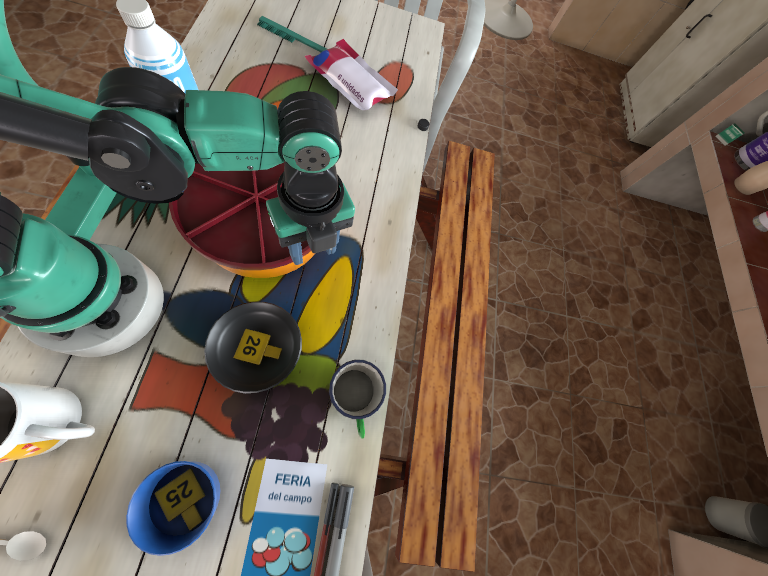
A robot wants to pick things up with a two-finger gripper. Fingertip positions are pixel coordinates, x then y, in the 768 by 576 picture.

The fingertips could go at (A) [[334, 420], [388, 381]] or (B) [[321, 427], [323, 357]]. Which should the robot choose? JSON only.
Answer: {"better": "A", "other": "slips"}

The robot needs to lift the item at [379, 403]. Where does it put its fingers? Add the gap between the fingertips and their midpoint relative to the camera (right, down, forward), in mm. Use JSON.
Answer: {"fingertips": [[342, 361], [365, 421]], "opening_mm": 90, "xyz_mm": [-44, 148, 468]}

